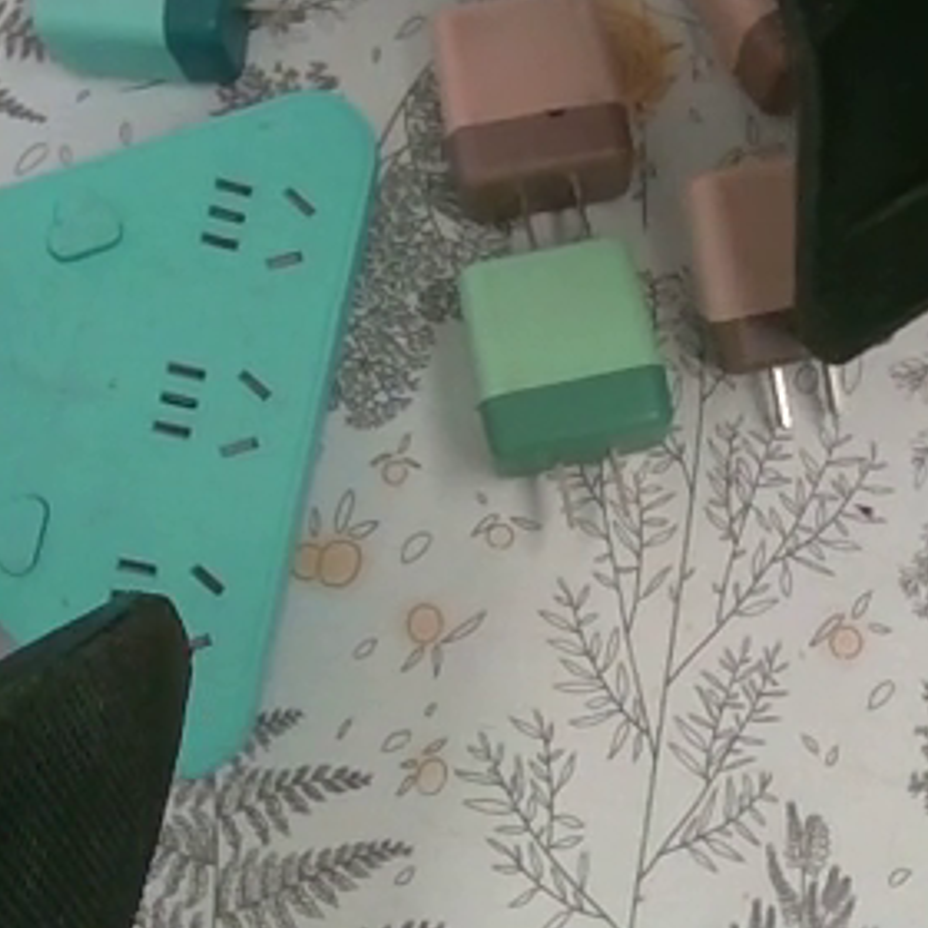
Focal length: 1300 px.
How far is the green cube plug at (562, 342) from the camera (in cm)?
29.1
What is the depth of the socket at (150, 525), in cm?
27.3
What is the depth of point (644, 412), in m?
0.283
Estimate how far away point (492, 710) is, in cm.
29.5
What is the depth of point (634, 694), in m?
0.297
